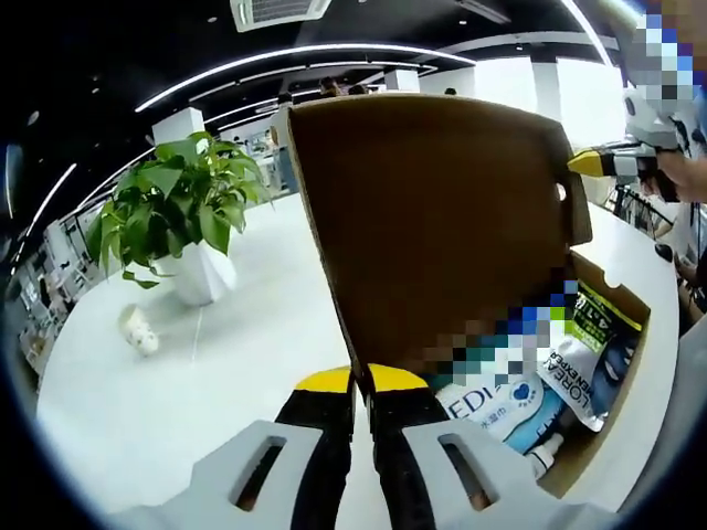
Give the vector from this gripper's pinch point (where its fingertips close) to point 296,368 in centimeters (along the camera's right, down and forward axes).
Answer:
(-7.6, 7.6, 12.9)

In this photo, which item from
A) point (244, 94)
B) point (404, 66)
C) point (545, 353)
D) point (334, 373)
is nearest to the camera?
point (334, 373)

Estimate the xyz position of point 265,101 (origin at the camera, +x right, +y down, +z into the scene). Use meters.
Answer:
(-2.566, -4.316, 4.723)

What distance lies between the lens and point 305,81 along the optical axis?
4.545m

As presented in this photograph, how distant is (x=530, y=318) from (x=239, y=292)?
17.72 inches

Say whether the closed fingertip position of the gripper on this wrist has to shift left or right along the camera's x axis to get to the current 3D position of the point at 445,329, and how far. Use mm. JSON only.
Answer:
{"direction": "right", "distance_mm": 68}

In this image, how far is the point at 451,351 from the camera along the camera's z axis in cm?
17.2

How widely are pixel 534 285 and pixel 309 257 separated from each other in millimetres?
390

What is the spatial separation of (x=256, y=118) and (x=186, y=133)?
2327 mm

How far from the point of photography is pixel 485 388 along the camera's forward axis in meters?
0.154

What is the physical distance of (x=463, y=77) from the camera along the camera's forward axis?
4101mm

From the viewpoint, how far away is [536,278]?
0.191m

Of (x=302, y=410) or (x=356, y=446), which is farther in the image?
(x=356, y=446)

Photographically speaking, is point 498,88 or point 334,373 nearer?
point 334,373

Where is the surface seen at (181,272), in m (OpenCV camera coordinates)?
(-0.312, 0.016, 0.316)

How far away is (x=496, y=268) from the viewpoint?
174 millimetres

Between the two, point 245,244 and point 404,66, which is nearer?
point 245,244

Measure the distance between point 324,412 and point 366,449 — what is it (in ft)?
0.509

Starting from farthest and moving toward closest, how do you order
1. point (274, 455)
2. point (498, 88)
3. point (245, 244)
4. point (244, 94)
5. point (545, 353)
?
point (244, 94)
point (498, 88)
point (245, 244)
point (545, 353)
point (274, 455)

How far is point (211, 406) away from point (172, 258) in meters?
0.235

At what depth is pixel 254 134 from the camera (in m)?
5.203

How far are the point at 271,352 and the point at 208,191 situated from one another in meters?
0.270

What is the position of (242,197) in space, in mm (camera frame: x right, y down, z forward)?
(-218, -121, 375)

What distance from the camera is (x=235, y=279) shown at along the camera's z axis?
0.434 metres

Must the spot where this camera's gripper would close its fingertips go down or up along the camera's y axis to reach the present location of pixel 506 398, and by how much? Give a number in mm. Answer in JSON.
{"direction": "down", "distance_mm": 60}

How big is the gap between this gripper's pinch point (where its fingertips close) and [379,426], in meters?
0.064

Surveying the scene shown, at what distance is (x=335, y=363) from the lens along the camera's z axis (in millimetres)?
254
